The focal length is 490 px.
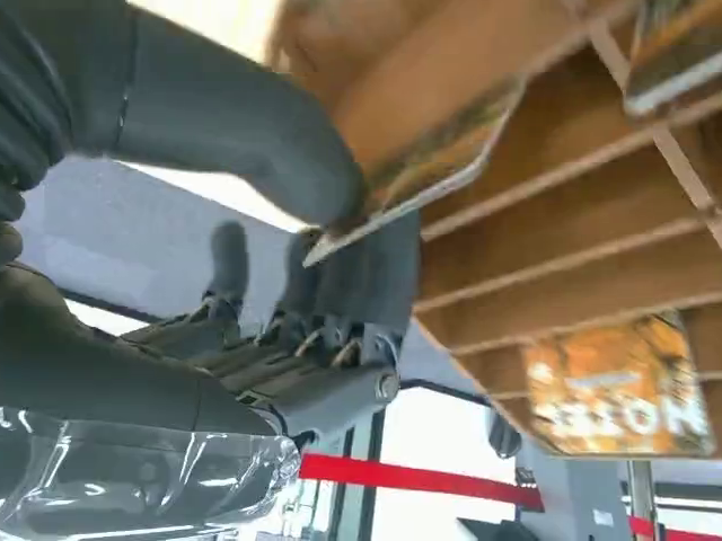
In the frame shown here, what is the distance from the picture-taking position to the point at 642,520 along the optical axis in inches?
58.60

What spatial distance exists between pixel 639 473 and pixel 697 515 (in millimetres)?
6165

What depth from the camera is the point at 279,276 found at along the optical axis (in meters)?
2.209

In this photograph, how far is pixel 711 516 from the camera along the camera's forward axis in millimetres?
6004

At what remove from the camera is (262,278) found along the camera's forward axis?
2244mm

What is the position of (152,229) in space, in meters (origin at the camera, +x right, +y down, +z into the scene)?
(-0.846, -0.167, 1.971)

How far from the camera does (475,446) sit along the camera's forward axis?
11.503 feet

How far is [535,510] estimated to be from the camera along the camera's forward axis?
3.866 feet

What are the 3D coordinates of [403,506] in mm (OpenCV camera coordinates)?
(271, 1523, 3119)

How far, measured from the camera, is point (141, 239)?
205.8 cm

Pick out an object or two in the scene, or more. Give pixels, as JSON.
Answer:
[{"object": "rack", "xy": [599, 225]}, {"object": "card", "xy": [430, 158]}]

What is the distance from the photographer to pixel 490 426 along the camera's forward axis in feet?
11.867
